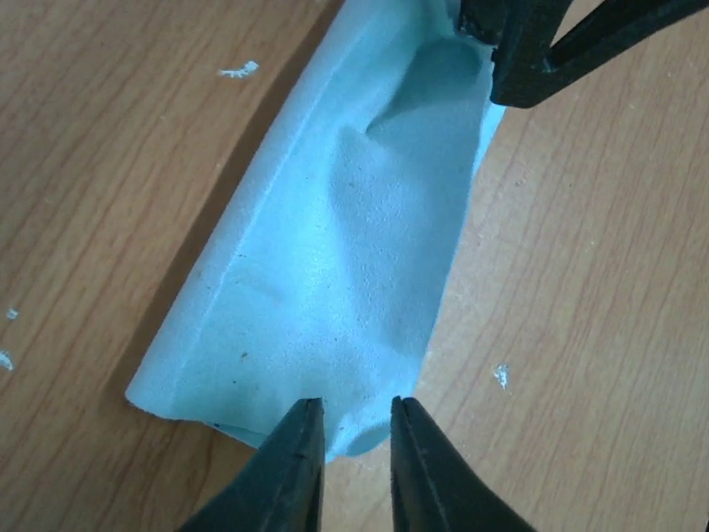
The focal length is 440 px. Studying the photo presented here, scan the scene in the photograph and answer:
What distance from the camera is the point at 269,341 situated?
0.11 meters

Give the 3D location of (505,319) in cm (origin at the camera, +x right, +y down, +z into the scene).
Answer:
(4.7, 1.6, 13.2)

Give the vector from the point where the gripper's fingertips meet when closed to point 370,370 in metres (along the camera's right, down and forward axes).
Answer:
(0.004, -0.007, 0.021)

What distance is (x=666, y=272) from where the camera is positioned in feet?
0.50

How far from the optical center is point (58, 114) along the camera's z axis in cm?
10.2

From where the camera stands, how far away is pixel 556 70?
0.356 ft

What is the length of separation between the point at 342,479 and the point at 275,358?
0.04 m

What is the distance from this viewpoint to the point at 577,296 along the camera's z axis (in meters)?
0.14

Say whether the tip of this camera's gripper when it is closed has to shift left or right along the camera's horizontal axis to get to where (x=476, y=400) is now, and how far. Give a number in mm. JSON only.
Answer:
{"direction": "right", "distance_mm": 36}

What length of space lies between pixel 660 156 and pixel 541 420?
10.5cm

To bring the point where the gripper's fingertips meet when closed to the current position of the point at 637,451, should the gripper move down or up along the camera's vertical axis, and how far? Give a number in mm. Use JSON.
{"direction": "down", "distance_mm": 26}

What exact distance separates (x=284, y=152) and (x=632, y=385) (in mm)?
135

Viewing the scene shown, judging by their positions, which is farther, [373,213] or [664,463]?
[664,463]

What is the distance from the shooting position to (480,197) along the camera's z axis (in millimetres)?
133

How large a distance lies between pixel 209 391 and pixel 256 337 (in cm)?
1.6

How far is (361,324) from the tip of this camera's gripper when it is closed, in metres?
0.03

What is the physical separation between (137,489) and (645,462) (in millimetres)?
154

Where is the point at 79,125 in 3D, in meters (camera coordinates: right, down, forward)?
(-0.065, -0.034, 0.103)

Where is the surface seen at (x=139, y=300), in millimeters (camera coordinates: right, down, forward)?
(-51, 8, 104)

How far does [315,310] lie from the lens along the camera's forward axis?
0.373 feet

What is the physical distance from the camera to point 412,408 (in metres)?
0.09

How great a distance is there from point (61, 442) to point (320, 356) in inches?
2.44

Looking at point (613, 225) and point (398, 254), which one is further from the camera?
point (613, 225)

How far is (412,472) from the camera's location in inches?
2.76

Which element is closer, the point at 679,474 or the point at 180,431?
the point at 180,431
